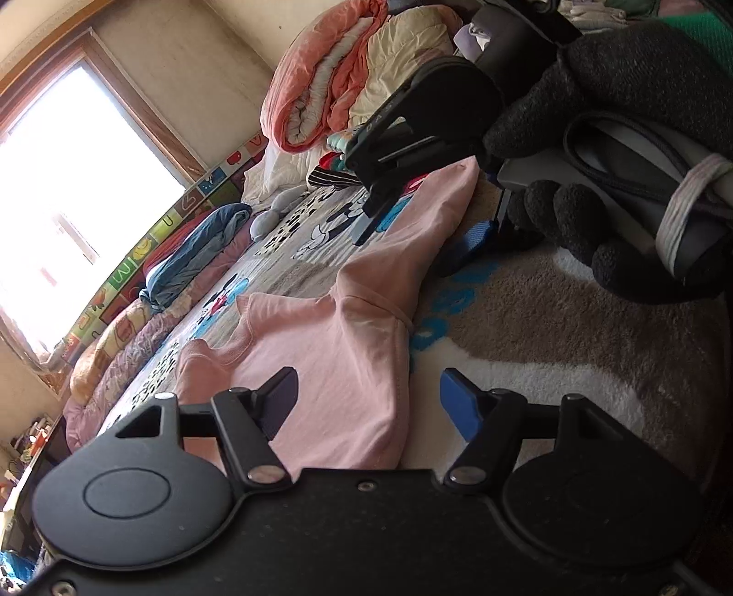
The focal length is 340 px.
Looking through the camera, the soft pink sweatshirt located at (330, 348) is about 0.261 meters away.
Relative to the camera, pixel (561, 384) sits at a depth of 0.127 meters.
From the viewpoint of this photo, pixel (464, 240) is 0.229 meters away.
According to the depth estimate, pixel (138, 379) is 0.983 meters from the camera.
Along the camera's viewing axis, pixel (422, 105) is 0.131 meters out.
